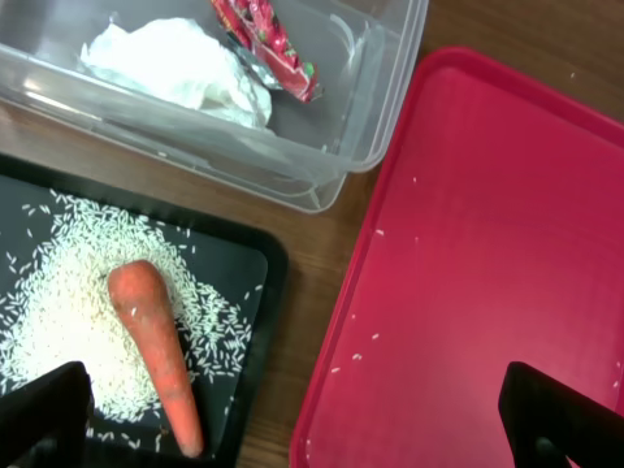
Q: Is the orange carrot at pixel (x=159, y=351) in front of the red wrapper at pixel (x=267, y=46), as seen from the camera? Reply YES or NO.
A: YES
Q: From the viewpoint of this shot, is the crumpled napkin at pixel (x=176, y=65) under 700 mm away? Reply YES or NO.
A: YES
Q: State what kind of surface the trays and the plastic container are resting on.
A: They are resting on a brown wooden-looking surface.
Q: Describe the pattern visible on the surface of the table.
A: brown wood grain
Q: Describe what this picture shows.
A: A carrot lies on scattered white rice in a black tray, beside a mostly empty red tray and a clear plastic container holding a crumpled white item and a red wrapper, with black gripper fingers at the bottom edges.
